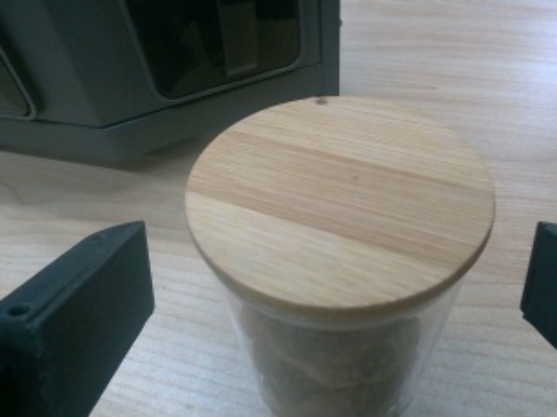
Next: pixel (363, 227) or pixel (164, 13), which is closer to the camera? Pixel (363, 227)
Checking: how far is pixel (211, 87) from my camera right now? 19.6 cm
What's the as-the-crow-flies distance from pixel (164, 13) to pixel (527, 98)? 21.9 cm
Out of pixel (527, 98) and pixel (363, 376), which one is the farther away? Pixel (527, 98)
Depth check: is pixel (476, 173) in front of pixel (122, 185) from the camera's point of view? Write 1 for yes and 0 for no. 1
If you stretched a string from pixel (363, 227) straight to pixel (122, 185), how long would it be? 18.0 cm
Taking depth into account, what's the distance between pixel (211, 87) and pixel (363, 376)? 15.4 cm
